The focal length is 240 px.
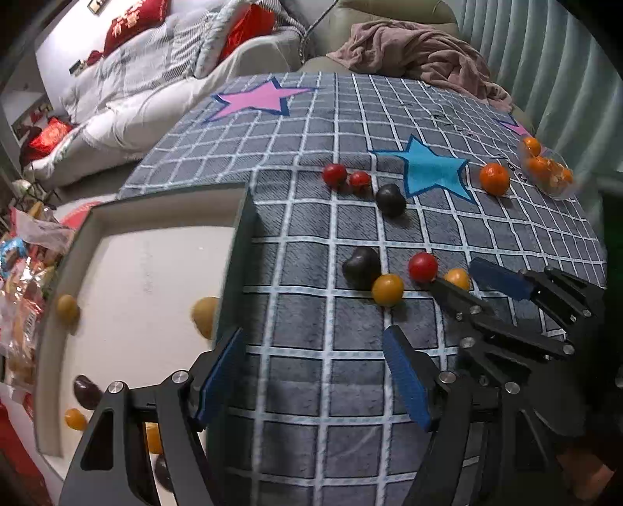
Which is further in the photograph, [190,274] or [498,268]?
[190,274]

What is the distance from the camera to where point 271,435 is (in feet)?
0.382

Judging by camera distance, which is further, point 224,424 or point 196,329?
point 196,329

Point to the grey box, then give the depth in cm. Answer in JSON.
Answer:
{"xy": [237, 249], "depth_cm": 15.3}

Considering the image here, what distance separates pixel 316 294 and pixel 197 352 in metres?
0.091

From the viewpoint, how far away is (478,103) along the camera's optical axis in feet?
1.257

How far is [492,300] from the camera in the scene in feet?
0.504

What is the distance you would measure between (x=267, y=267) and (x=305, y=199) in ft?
0.244

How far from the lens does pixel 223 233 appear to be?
18.9 cm

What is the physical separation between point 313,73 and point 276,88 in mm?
126

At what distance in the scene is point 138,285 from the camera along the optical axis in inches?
6.47

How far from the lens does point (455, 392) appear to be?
0.064m

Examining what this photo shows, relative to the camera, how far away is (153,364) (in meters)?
0.133

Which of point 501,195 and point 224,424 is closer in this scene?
point 224,424

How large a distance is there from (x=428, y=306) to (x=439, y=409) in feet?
0.338

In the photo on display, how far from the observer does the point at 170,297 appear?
159 millimetres

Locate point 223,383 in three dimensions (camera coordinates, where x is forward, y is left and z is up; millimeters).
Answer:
(85, 37, -48)

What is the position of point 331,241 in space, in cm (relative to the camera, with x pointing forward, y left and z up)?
(18.5, -1.4, 1.9)
